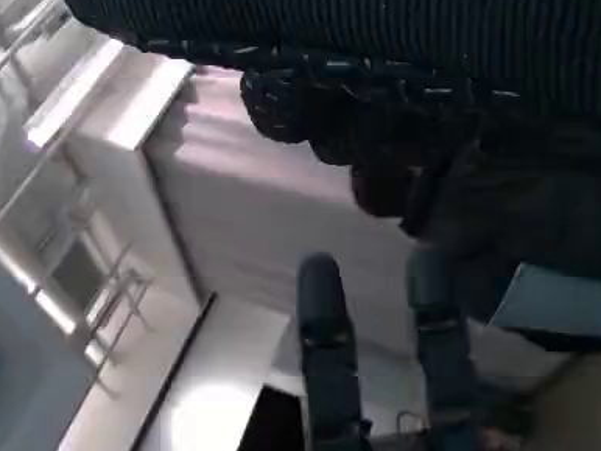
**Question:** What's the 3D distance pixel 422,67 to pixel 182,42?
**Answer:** 32mm

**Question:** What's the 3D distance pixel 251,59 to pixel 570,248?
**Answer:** 827mm

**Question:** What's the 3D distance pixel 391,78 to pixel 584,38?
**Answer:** 21mm

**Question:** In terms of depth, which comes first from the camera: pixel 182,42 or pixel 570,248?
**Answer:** Pixel 182,42

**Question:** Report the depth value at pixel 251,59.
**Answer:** 80mm

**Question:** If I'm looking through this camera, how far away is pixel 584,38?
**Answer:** 60mm

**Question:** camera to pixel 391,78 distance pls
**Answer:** 72mm

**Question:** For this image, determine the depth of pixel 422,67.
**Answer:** 69mm

